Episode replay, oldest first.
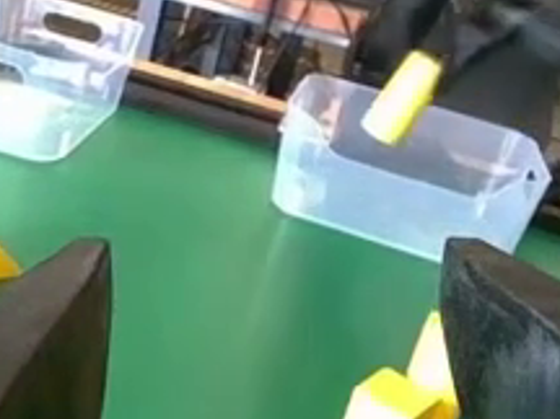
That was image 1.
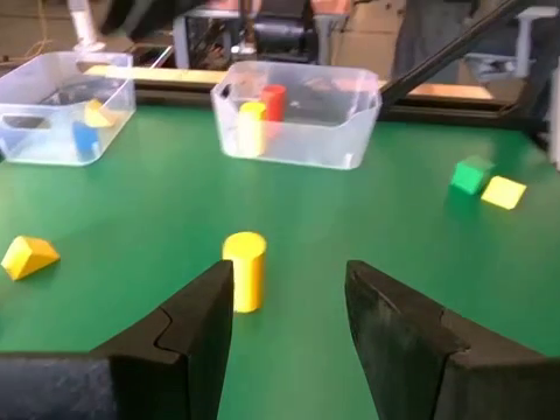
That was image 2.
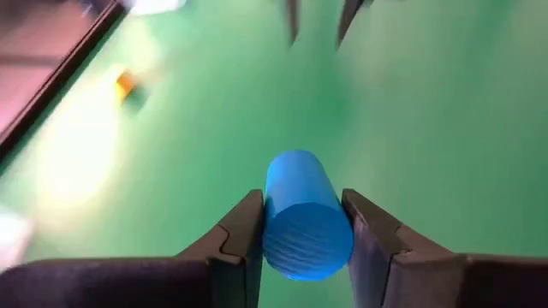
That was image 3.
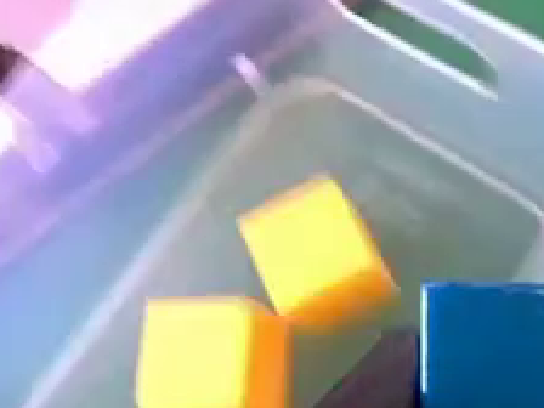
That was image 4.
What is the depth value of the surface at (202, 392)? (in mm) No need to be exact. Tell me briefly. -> Maybe 213 mm.
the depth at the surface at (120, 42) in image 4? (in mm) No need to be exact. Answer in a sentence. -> I'd say 298 mm.
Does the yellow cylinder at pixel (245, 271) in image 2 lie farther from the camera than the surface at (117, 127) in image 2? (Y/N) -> N
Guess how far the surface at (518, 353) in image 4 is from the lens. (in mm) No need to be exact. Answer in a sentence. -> It's roughly 79 mm from the lens.
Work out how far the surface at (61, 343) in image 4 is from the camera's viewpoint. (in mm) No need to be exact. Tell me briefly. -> 283 mm, roughly.
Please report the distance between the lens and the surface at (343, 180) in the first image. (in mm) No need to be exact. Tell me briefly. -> Maybe 616 mm.
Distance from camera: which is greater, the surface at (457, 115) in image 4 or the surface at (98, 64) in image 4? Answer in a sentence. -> The surface at (98, 64) in image 4 is farther.
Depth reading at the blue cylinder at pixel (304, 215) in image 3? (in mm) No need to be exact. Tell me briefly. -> Estimated at 83 mm.
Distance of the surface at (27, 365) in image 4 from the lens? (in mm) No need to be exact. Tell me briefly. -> Roughly 284 mm.
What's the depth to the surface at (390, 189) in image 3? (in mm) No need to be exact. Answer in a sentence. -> I'd say 268 mm.
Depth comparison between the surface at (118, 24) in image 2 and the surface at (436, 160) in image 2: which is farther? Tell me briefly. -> The surface at (436, 160) in image 2, by depth.
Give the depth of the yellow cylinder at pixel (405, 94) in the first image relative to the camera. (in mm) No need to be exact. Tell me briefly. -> About 550 mm from the camera.
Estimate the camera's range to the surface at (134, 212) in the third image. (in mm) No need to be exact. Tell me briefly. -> About 308 mm.
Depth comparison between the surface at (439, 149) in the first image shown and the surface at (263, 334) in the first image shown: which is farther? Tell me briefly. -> Farther: the surface at (439, 149) in the first image shown
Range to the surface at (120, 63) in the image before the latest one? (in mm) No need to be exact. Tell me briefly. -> Close to 467 mm.
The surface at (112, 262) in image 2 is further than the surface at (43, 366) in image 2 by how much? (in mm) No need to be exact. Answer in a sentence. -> That's about 300 mm.
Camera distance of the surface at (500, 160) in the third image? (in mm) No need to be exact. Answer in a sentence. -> The camera is 262 mm from the surface at (500, 160) in the third image.
